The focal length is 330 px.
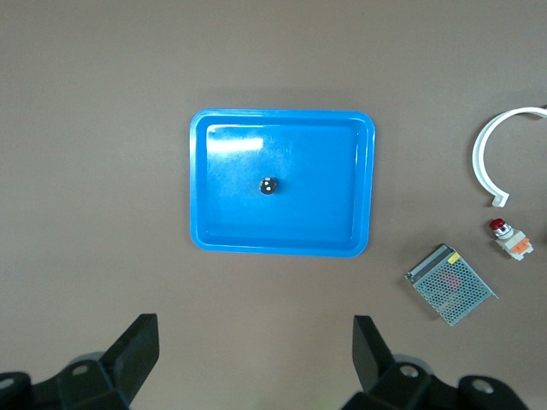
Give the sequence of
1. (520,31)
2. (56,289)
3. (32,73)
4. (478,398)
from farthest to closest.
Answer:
1. (56,289)
2. (32,73)
3. (520,31)
4. (478,398)

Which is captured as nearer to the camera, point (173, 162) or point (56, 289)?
point (173, 162)

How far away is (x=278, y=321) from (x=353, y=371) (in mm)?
188

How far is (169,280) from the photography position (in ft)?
2.222

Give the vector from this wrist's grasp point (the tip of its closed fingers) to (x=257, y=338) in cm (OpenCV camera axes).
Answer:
(-2.8, 20.6, 51.8)

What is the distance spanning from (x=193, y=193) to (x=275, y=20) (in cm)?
35.1

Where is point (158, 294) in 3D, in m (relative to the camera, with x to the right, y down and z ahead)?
(-0.243, 0.177, 0.683)

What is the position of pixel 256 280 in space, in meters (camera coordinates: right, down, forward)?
(-0.039, 0.144, 0.665)

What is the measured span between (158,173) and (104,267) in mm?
231

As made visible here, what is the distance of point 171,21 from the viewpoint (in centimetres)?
60.9

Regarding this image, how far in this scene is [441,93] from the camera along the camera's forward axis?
595 millimetres

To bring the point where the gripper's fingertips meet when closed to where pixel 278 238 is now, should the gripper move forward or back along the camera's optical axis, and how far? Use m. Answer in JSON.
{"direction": "forward", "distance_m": 0.484}

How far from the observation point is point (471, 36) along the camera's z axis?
0.579m

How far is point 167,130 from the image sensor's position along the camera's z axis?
636 mm

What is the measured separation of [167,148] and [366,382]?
1.966 feet

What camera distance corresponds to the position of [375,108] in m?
0.606

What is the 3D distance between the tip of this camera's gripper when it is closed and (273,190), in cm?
44.4

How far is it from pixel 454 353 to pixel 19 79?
3.335 ft

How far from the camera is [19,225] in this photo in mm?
682

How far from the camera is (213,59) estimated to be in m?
0.613

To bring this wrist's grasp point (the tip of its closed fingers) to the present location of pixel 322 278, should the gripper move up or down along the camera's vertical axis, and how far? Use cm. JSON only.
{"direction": "down", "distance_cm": 7.5}

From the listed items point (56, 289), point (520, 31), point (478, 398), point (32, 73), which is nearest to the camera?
point (478, 398)

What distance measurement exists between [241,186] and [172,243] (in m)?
0.183

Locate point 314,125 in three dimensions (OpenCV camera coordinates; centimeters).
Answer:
(7.0, -15.4, 61.6)

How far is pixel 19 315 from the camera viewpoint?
0.710 metres

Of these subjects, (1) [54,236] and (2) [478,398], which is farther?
(1) [54,236]

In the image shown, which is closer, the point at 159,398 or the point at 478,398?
the point at 478,398
